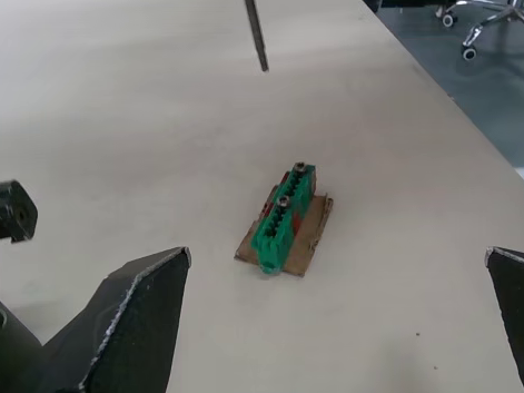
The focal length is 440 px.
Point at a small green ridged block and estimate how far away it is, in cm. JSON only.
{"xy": [274, 236], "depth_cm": 15.7}
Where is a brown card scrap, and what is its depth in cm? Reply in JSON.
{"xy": [308, 236], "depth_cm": 16.6}
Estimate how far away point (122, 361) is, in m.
0.066
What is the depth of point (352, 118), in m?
0.220
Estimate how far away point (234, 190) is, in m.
0.188
